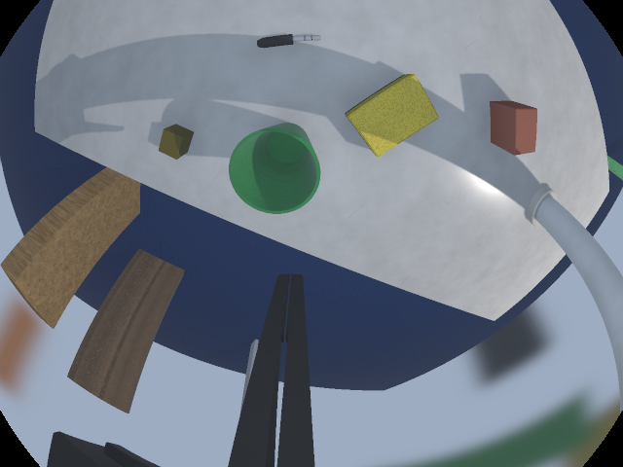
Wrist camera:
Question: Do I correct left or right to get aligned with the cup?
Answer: The answer is left.

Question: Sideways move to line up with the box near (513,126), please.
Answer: Maybe 26.2 centimeters right.

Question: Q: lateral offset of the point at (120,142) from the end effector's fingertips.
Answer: Close to 29.3 centimeters left.

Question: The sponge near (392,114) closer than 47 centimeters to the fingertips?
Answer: Yes

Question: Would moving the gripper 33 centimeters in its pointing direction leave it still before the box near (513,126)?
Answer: No

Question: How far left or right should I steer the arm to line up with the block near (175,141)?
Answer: That's 15.6 centimeters left.

